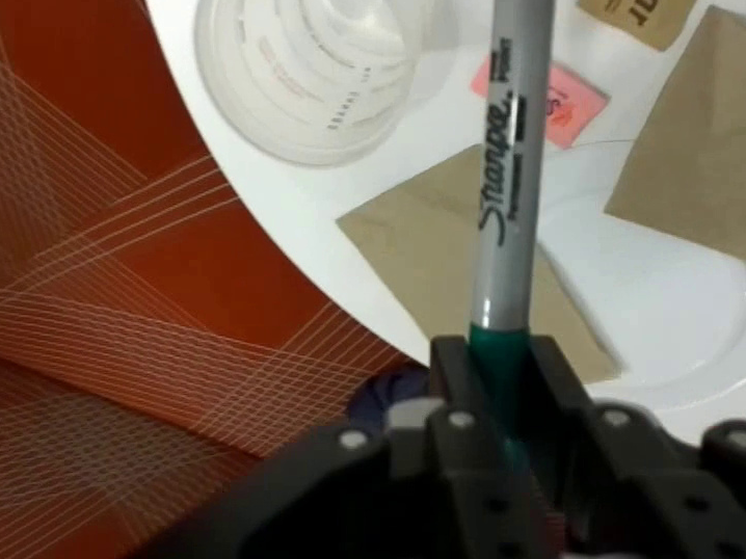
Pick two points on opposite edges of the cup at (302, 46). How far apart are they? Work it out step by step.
Actual size ~ 9.4 cm
Edges: (196, 46), (422, 46)
Apparent size = 422 - 196 = 226 px
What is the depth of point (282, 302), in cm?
88.3
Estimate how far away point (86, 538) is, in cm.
102.4
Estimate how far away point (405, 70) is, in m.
0.322
